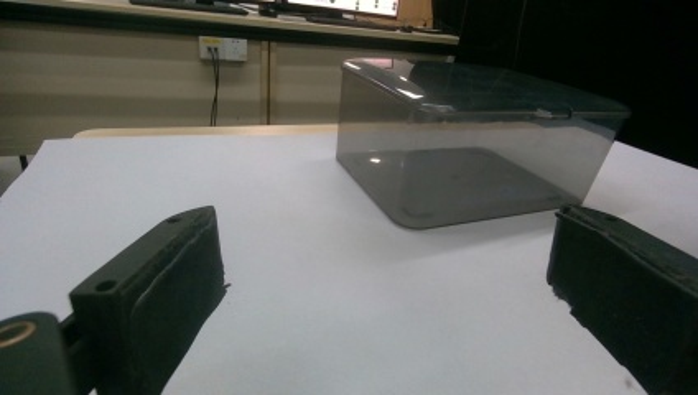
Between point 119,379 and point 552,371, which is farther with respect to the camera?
point 552,371

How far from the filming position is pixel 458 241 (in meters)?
0.28

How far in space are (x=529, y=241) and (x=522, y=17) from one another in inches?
54.10

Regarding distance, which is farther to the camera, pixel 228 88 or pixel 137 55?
pixel 228 88

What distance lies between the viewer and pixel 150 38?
121.9cm

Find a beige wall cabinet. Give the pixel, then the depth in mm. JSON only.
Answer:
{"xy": [124, 74], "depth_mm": 1241}

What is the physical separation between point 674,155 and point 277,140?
1164 millimetres

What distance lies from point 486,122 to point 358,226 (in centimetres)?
12.3

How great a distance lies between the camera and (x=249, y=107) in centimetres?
148.7

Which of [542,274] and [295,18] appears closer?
[542,274]

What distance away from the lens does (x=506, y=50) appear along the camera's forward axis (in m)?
1.41

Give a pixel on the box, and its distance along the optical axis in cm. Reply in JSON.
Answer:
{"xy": [473, 144], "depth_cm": 26.1}

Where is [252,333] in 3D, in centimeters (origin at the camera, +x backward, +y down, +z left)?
(-18.6, 7.1, 5.1)

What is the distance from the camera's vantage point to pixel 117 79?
1.24 metres

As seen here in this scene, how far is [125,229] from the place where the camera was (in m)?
0.25

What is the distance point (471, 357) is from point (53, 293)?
228 mm

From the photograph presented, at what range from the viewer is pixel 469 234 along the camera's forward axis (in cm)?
29.1

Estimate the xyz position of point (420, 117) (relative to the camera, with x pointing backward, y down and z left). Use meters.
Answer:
(-0.245, -0.055, -0.049)

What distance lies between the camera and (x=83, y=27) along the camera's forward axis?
1.13 metres
